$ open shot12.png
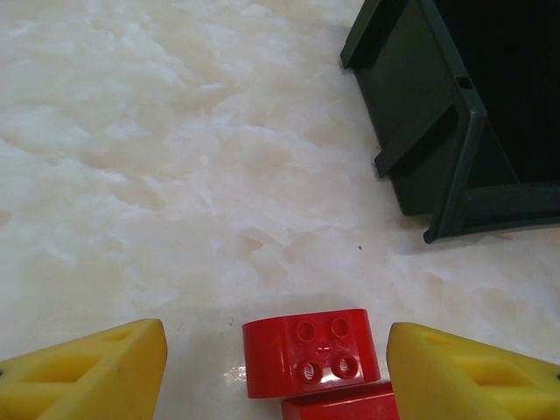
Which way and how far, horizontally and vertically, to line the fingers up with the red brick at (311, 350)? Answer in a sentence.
The offset is 0.6 inches right and 1.8 inches down.
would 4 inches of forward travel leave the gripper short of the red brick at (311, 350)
no
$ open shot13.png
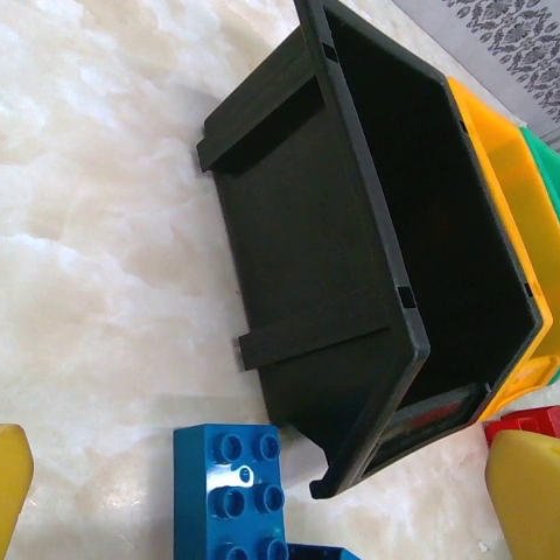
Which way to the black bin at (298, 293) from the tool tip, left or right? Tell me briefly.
Should be right.
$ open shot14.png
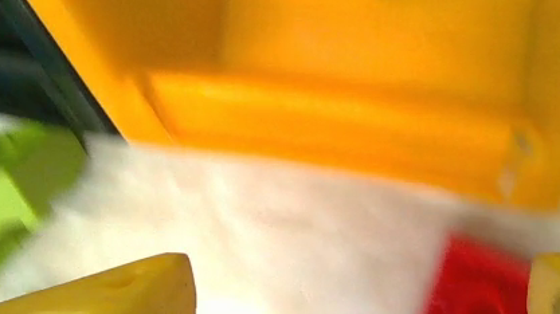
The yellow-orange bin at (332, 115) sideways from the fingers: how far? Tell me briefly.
Best guess: 0.3 inches left.
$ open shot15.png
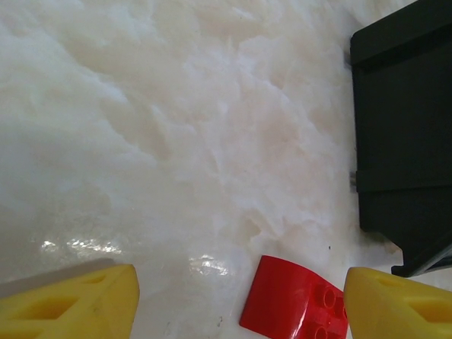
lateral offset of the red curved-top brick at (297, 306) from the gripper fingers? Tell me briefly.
For the red curved-top brick at (297, 306): 0.9 inches right.
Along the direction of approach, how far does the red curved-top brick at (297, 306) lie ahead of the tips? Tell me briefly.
Still 0.7 inches.
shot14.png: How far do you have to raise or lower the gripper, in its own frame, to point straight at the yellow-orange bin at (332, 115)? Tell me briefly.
Estimate: 0.4 inches up.
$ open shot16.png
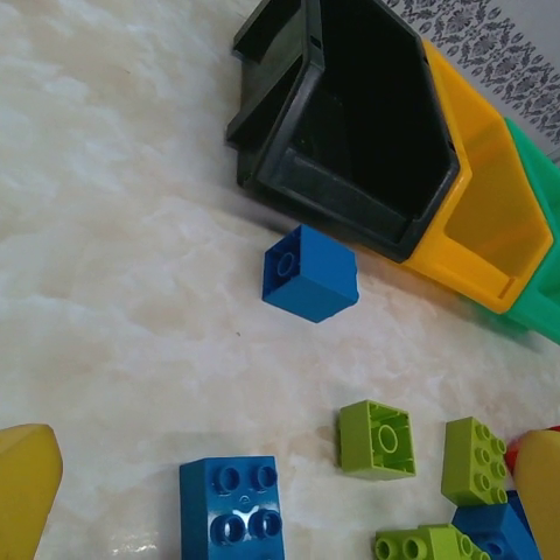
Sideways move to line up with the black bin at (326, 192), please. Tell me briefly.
Just about 0.8 inches right.
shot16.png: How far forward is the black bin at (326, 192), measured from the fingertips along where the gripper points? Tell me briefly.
6.8 inches more.
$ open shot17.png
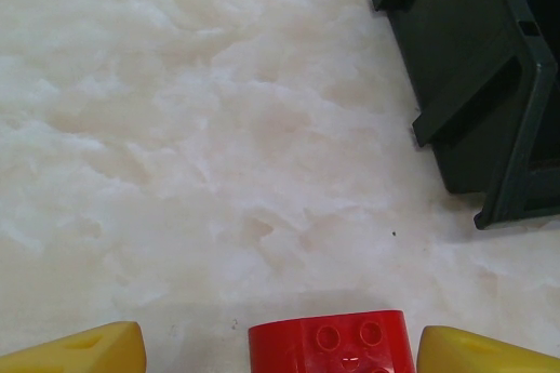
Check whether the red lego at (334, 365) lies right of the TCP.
yes
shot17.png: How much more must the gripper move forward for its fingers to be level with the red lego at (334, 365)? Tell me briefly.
Roughly 1.4 inches.
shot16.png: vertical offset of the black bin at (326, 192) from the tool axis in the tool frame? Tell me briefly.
Roughly 0.3 inches up.
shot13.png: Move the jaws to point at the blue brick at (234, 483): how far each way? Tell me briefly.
0.3 inches left and 1.9 inches down in the gripper's frame.
